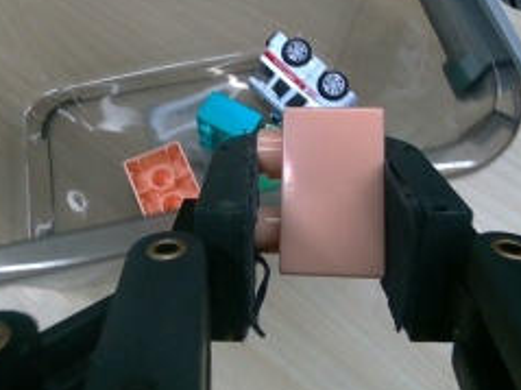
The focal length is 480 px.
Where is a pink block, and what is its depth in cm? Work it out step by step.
Location: (332, 240)
Edge pixels: (331, 110), (331, 275)
Span in the image = 275 - 110 = 165 px
Real span ≈ 3.4 cm
Depth = focal length × real span / span in the image = 480 × 3.4 / 165 = 9.9 cm
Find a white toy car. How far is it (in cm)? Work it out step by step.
Location: (293, 81)
Edge pixels: (272, 111), (322, 62)
Span in the image = √((322 - 272)² + (111 - 62)²) = 70 px
Real span ≈ 3.9 cm
Depth = focal length × real span / span in the image = 480 × 3.9 / 70 = 26.7 cm
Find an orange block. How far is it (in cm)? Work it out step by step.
Location: (158, 171)
Edge pixels: (136, 191), (190, 169)
Span in the image = √((190 - 136)² + (191 - 169)²) = 58 px
Real span ≈ 3.1 cm
Depth = focal length × real span / span in the image = 480 × 3.1 / 58 = 25.7 cm
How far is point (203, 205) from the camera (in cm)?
7.7
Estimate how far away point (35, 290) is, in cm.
24.9
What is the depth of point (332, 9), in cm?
28.9
